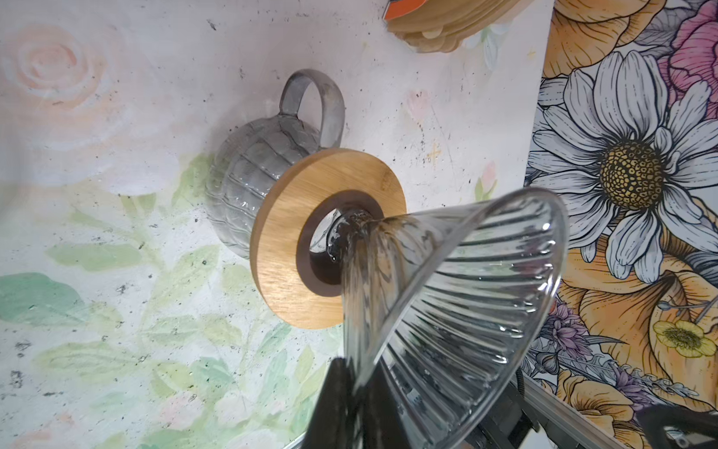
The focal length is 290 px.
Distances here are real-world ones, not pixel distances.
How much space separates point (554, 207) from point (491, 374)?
77mm

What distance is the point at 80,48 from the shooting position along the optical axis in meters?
0.154

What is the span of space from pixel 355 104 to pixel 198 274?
0.191m

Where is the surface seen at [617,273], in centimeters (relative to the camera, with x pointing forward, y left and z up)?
(52.2, -45.3, -7.8)

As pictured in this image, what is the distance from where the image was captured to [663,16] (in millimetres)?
387

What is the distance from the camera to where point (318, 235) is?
0.166 meters

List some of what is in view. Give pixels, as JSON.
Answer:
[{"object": "grey ribbed glass mug", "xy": [257, 170]}, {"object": "wooden ring", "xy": [293, 228]}]

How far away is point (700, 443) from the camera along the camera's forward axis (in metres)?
0.186

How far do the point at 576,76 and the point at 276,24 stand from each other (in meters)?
0.513

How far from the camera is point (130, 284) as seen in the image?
0.206 meters

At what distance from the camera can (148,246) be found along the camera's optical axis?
20.5cm

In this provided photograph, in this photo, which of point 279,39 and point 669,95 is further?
point 669,95

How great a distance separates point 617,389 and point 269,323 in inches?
26.91

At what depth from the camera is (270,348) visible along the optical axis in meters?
0.296

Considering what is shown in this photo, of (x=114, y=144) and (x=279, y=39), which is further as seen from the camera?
(x=279, y=39)

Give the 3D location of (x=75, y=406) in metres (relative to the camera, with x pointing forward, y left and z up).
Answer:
(0.210, 0.199, -0.119)

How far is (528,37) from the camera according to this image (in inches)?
15.86

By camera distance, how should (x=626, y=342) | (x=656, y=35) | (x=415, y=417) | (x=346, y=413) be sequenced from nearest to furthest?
(x=346, y=413)
(x=415, y=417)
(x=656, y=35)
(x=626, y=342)
